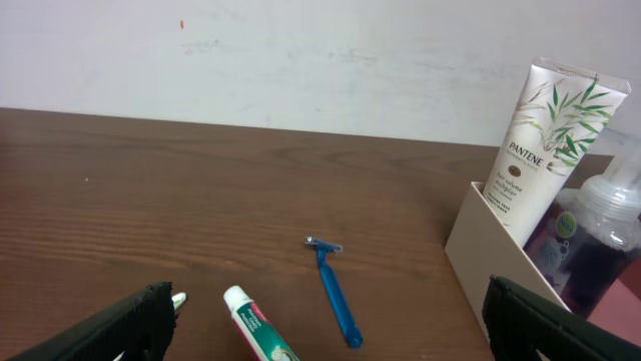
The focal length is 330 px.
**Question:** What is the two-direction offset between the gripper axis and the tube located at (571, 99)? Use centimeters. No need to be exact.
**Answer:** right: 18, up: 2

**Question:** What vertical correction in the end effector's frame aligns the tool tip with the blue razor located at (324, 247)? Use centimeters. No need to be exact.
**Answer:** down: 15

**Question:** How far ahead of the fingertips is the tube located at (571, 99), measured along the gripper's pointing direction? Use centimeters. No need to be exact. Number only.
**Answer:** 16

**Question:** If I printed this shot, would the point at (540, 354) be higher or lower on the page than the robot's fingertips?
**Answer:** lower

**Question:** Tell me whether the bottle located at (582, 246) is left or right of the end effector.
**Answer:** right

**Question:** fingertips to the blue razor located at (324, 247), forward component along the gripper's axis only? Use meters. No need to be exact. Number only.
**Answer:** 0.21

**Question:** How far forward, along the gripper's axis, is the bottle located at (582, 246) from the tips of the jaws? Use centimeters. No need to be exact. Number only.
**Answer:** 14

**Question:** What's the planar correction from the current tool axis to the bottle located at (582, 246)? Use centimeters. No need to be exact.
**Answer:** right: 21, down: 9

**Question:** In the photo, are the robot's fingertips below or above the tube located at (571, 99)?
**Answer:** below

